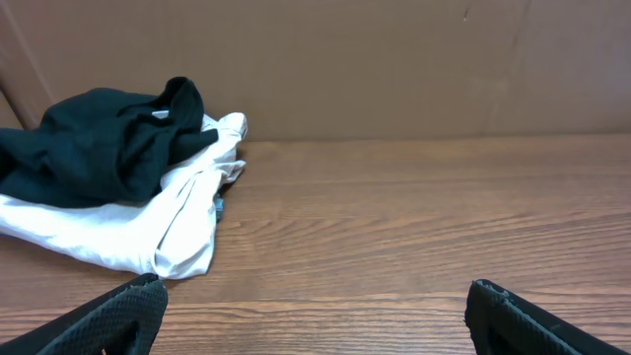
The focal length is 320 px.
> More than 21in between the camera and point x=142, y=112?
no
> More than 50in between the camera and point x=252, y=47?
no
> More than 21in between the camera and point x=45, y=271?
no
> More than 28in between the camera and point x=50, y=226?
no
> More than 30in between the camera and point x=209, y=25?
no
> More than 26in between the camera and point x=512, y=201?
no
